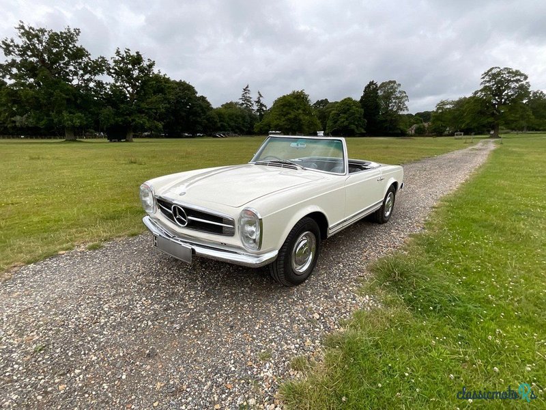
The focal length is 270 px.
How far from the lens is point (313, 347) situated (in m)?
2.13

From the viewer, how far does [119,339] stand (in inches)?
86.1

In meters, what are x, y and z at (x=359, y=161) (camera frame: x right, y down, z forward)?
(1.66, -0.83, 5.19)

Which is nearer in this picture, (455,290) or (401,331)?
(401,331)

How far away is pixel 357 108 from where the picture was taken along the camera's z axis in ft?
220

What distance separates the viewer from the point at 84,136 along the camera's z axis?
56812mm

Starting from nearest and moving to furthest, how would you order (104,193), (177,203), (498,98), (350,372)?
(350,372)
(177,203)
(104,193)
(498,98)

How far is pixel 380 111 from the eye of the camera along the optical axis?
229ft

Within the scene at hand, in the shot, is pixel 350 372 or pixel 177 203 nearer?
pixel 350 372

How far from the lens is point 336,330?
7.57ft

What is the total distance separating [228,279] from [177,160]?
12894mm

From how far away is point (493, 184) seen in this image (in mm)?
8617

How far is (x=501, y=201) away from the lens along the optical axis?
6.44 metres

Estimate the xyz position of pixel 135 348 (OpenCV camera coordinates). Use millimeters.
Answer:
(-1071, 1119, 2104)

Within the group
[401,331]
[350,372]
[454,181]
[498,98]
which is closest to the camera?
[350,372]

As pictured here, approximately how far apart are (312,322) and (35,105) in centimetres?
4617

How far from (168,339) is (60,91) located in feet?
147

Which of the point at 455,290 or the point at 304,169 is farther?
the point at 304,169

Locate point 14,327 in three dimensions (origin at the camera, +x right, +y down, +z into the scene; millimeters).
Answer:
(-2199, 1043, 2299)

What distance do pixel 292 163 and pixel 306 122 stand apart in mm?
45852

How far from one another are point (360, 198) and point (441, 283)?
1448 mm

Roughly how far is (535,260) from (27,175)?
13550 mm

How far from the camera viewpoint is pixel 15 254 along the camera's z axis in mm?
3568
